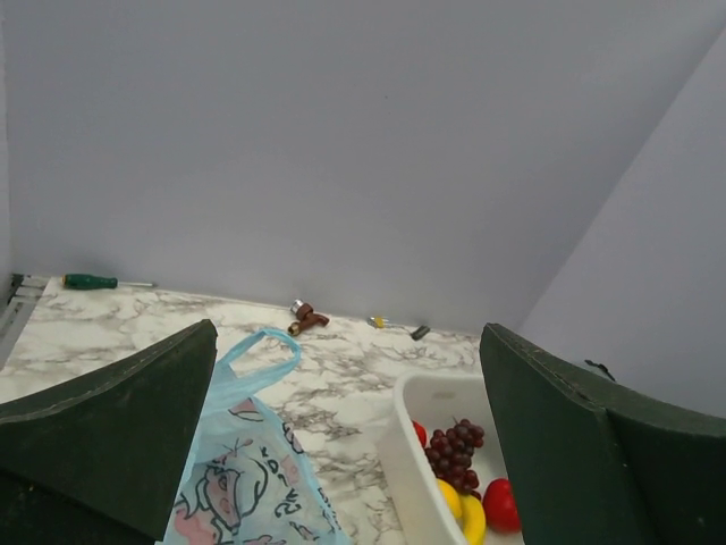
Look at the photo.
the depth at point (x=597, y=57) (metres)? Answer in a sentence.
Point (x=597, y=57) has a depth from the camera of 0.854 metres.
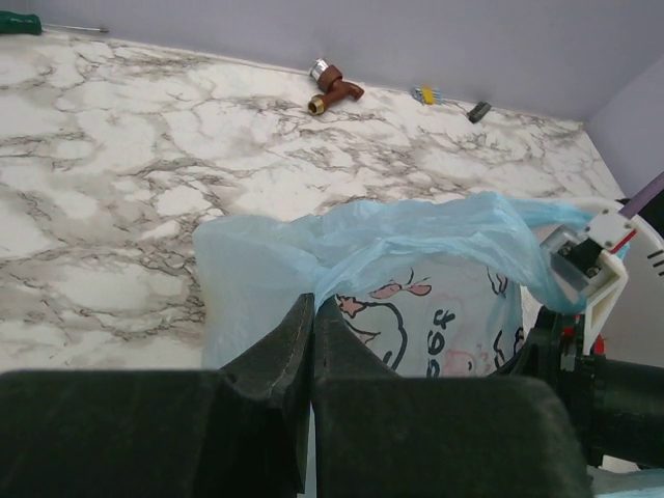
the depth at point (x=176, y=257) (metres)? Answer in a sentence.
Point (x=176, y=257) has a depth from the camera of 0.421 metres.
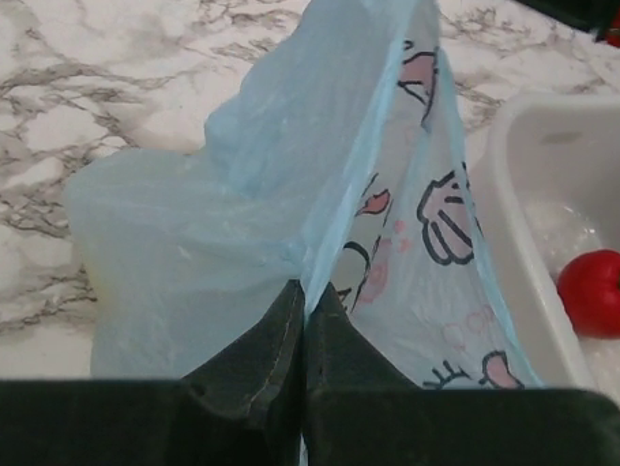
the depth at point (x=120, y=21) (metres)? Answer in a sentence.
Point (x=120, y=21) has a depth from the camera of 0.481 metres.
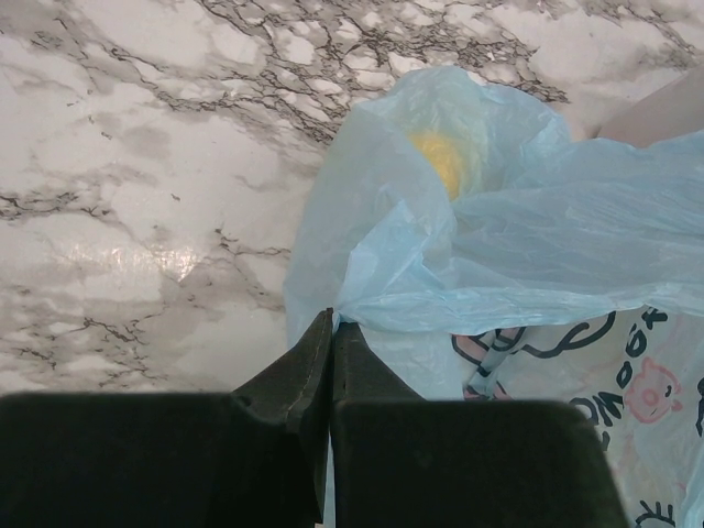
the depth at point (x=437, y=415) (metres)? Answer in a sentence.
Point (x=437, y=415) has a depth from the camera of 0.032 metres.
